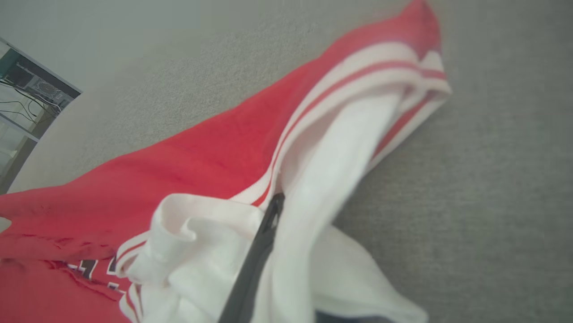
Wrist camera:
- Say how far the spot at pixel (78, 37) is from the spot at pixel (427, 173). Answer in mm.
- 980 millimeters.
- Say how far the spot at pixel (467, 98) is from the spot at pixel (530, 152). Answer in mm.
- 32 millimeters.
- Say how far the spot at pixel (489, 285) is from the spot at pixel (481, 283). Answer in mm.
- 2 millimeters.
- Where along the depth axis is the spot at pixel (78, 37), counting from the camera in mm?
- 652 millimeters.
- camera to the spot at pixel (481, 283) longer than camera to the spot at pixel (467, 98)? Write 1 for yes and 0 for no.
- 0
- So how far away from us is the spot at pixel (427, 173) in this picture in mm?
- 86 millimeters.
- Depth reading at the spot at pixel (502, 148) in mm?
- 80 millimeters.
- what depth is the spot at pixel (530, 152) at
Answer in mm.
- 75 millimeters.
